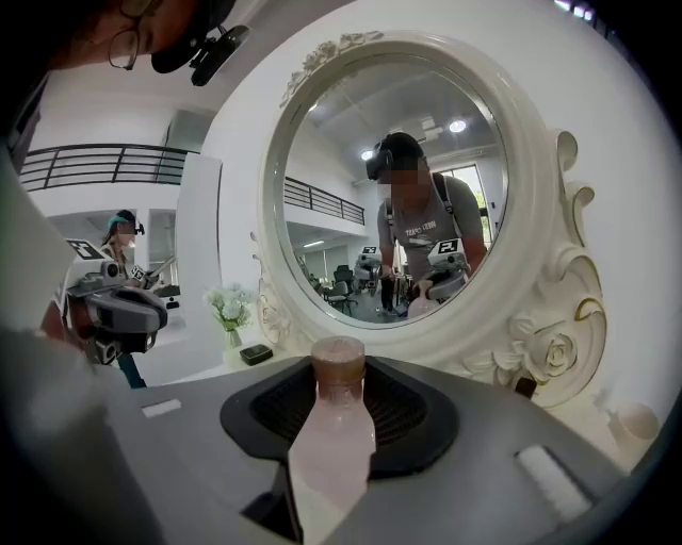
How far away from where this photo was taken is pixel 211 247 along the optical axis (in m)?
0.825

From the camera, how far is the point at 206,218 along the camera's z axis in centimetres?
79.2

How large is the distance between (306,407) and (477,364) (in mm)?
187

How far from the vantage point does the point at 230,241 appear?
669 millimetres

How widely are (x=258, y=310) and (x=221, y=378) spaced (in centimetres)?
42.2

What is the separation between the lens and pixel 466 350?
0.144 m

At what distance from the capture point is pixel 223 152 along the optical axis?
82.7cm

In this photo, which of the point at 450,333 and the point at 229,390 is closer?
the point at 229,390

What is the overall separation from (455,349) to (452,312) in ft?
0.142

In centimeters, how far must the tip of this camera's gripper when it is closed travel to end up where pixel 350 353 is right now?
1.7

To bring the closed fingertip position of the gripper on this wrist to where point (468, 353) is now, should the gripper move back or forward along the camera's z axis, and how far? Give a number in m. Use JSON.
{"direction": "forward", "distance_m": 0.036}

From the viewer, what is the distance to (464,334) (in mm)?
147

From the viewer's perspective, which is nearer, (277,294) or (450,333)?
(450,333)

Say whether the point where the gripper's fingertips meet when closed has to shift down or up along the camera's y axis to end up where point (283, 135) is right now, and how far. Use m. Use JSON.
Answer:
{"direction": "up", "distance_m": 0.415}

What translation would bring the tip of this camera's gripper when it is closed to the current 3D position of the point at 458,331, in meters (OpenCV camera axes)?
(0.138, 0.011, 0.045)

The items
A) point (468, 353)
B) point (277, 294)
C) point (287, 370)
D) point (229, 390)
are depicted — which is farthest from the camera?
point (277, 294)

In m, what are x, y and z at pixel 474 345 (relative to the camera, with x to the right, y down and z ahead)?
(0.148, 0.079, 0.139)

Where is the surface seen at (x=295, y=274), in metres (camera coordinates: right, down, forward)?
(-0.104, 0.000, 0.357)

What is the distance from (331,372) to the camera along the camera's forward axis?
0.089m

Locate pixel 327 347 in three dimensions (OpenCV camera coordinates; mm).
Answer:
(-9, 48, 100)

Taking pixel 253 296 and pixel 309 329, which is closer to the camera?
pixel 309 329

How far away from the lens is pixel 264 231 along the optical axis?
1.209ft

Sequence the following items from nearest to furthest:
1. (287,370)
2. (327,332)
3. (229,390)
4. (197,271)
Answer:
(229,390)
(287,370)
(327,332)
(197,271)

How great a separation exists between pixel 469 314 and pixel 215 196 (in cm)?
129.7

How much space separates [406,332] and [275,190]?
1.386ft

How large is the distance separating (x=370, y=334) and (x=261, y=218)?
362mm

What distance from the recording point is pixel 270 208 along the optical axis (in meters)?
0.368
